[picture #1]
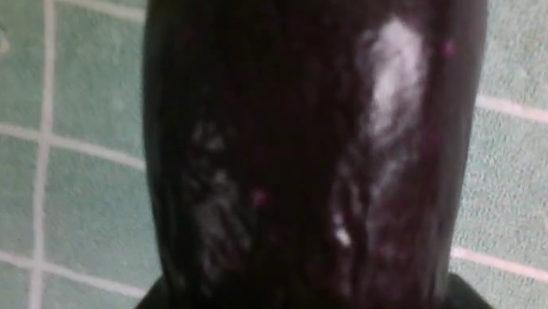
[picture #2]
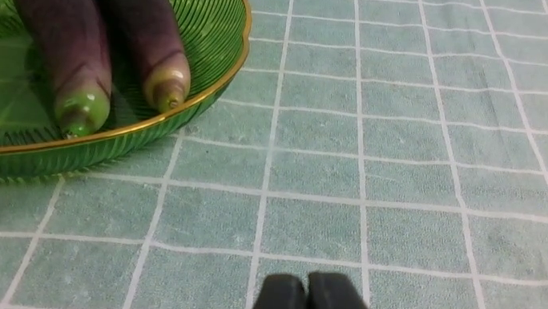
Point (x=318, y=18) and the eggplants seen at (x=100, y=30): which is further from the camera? Point (x=318, y=18) is further.
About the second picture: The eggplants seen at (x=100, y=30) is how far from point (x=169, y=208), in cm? About 12.6 cm.
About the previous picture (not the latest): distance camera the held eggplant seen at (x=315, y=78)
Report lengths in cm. Somewhere near 7.8 cm.
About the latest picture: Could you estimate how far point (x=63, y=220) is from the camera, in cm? Roughly 33.3 cm.
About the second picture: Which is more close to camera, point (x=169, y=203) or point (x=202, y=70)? The nearer one is point (x=169, y=203).
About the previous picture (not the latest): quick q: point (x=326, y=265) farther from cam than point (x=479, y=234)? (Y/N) N
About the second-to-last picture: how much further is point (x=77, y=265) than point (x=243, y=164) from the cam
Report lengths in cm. The gap is 14.0 cm.
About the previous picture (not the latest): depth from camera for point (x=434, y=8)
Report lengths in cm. It's about 8.0 cm away.
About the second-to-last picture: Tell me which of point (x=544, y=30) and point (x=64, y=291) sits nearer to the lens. The nearer one is point (x=544, y=30).
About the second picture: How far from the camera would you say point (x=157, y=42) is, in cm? Its depth is about 40.6 cm.
